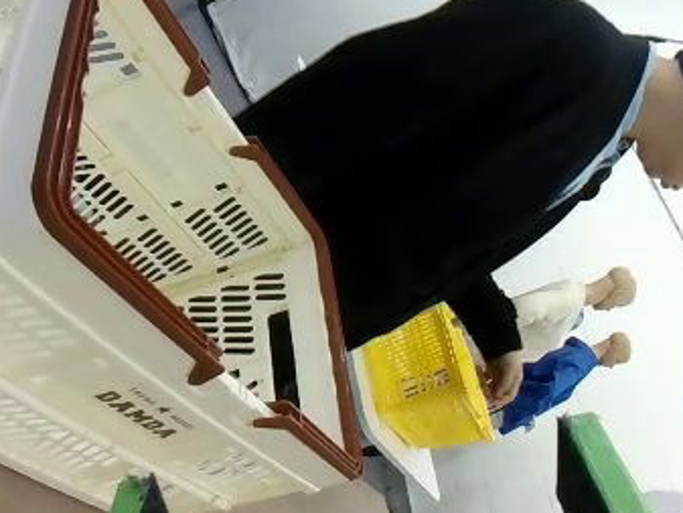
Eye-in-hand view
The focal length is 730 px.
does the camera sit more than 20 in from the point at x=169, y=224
Yes.
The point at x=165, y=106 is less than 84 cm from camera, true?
Yes.
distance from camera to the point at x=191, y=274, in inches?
28.6 in.
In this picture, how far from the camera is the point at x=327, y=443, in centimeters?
49.5 cm.
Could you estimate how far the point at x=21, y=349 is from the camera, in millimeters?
351 mm.
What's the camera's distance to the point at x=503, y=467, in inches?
142.5 in.
